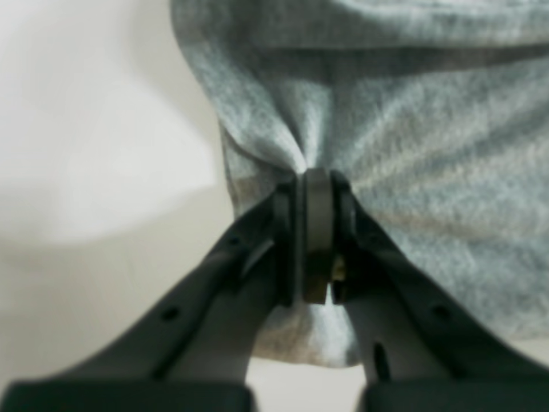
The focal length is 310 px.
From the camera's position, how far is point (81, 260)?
6.36 inches

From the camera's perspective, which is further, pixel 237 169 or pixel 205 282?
pixel 237 169

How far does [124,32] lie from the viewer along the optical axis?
125 mm

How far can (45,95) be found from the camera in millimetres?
141

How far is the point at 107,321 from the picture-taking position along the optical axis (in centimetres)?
16.7

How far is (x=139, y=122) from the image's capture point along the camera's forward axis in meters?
0.132

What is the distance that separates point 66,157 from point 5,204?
4.7 centimetres

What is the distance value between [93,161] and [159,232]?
41 mm

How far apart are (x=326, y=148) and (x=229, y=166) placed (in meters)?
0.039

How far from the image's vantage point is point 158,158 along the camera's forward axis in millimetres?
133

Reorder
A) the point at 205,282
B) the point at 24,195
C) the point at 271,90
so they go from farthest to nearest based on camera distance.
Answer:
the point at 24,195 → the point at 271,90 → the point at 205,282

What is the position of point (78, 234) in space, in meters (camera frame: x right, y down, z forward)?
(-0.092, 0.013, 0.158)

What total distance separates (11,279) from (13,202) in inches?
1.72

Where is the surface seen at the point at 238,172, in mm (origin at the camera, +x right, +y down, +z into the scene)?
(-13, -13, 123)

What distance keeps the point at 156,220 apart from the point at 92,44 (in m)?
0.073

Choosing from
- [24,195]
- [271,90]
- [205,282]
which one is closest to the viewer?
[205,282]

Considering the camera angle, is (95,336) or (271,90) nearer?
(271,90)

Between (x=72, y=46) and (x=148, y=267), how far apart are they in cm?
9.5

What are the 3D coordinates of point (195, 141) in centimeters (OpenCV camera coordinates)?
(-3.1, -2.6, 12.7)

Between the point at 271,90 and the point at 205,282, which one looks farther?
the point at 271,90

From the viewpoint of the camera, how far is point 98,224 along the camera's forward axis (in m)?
0.152

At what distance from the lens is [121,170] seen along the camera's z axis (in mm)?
140

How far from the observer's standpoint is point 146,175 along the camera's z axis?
0.449ft
